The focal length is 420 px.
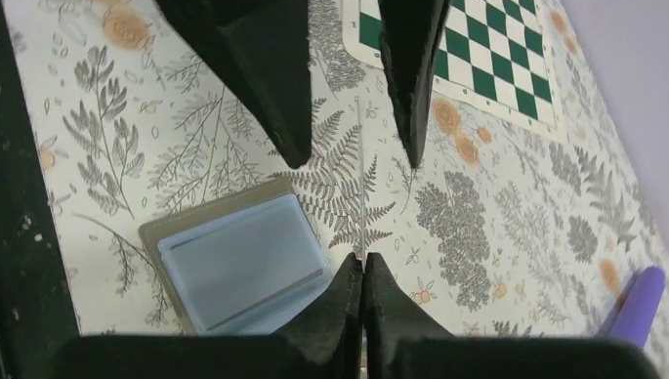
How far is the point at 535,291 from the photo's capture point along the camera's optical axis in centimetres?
40.4

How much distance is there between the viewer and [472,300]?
360 millimetres

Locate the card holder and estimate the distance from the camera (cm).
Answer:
(242,255), 26.6 cm

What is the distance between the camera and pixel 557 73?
57.2 cm

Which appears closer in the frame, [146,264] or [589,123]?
[146,264]

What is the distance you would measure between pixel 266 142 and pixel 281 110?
0.497ft

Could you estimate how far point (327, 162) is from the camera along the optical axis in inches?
13.18

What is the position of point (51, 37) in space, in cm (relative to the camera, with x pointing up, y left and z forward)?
(9.0, 16.8, 26.8)

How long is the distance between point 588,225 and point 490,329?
23.2 cm

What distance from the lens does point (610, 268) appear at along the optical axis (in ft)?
1.594

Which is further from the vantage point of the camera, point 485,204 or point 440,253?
point 485,204

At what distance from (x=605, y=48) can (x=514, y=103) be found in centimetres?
25.9

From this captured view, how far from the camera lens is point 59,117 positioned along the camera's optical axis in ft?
0.836

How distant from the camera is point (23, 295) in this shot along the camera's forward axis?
0.221 metres

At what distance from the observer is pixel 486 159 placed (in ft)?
1.421

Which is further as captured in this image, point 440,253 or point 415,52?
point 440,253

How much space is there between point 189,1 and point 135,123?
15.4cm

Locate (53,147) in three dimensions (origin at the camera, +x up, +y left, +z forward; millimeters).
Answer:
(23, 157, 248)
